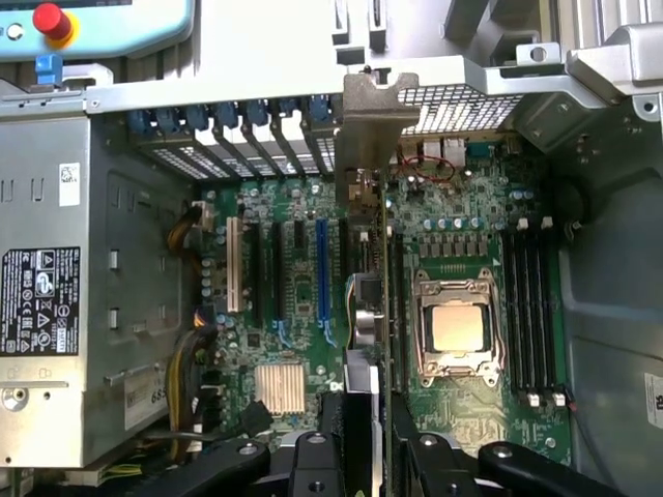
less depth (the green motherboard near (299, 311) vs the point at (81, 205)) = the point at (81, 205)
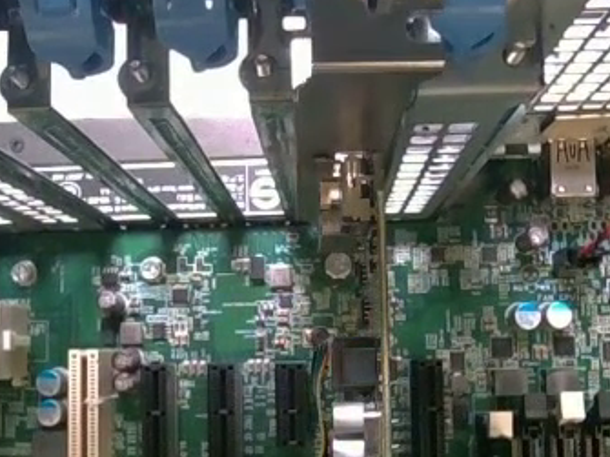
less depth (the point at (53, 33) vs the point at (53, 212)) = the point at (53, 33)
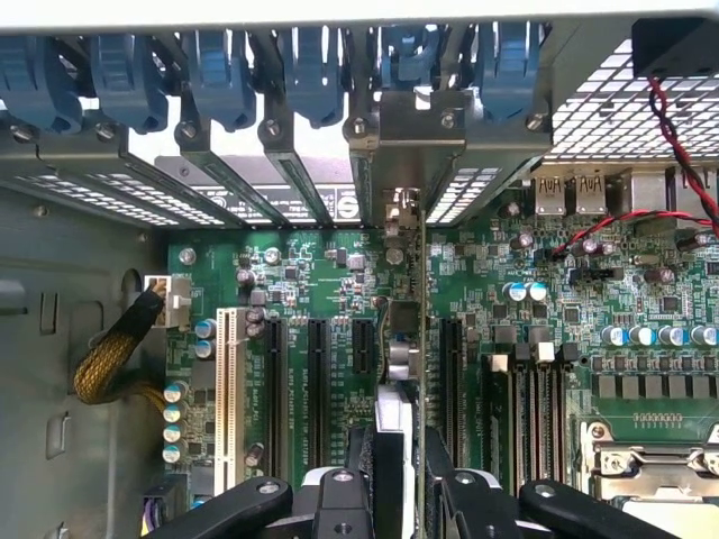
less depth (the point at (292, 181) vs the point at (526, 97)) = the point at (526, 97)
